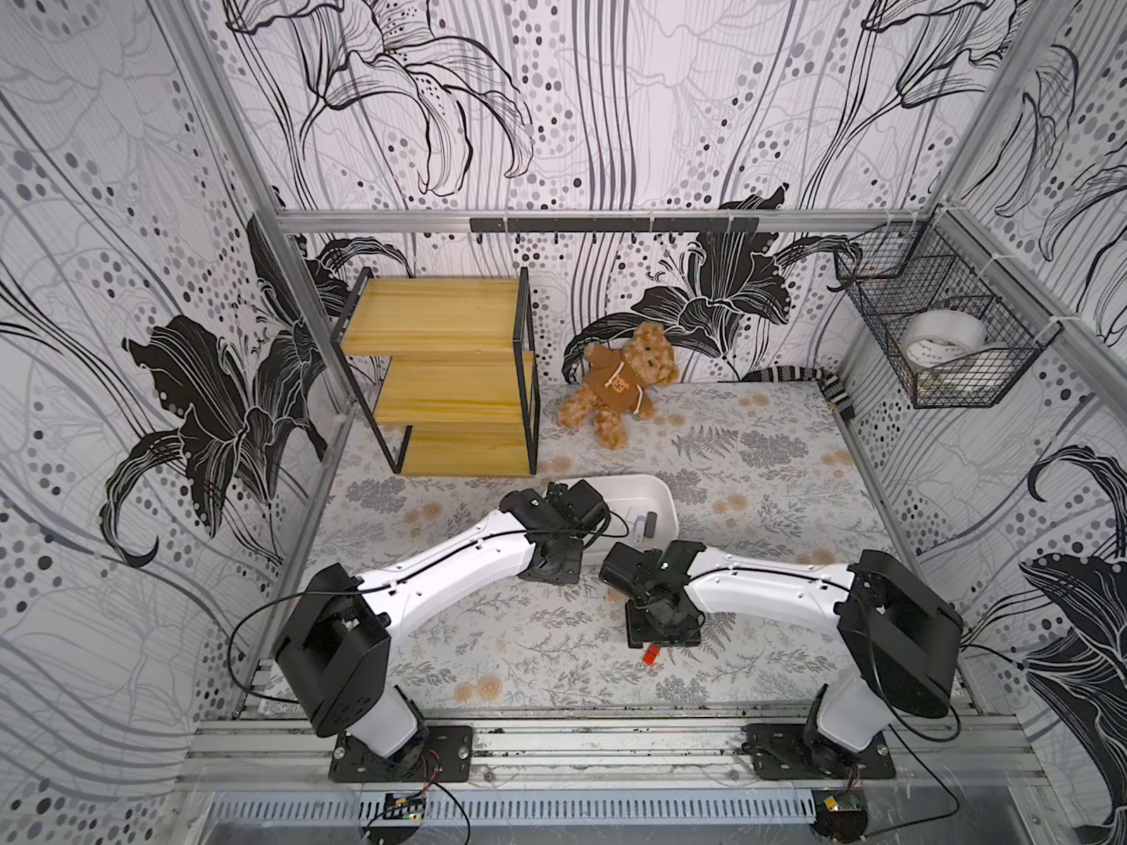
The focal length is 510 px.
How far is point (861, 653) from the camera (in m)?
0.455
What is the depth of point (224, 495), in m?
0.842
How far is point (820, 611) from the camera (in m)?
0.477
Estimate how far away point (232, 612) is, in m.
0.859
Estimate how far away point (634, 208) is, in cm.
94.7
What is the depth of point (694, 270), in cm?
105.0
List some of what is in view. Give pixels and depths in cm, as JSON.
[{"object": "black wire basket", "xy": [930, 291], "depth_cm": 91.7}, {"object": "wooden shelf black metal frame", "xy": [449, 383], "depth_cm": 101.5}, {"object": "white tape roll", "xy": [927, 339], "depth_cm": 79.2}, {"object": "brown teddy bear", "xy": [619, 381], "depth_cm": 112.0}, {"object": "striped black white cloth", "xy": [832, 384], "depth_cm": 123.3}]
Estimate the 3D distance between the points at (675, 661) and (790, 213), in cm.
82.0
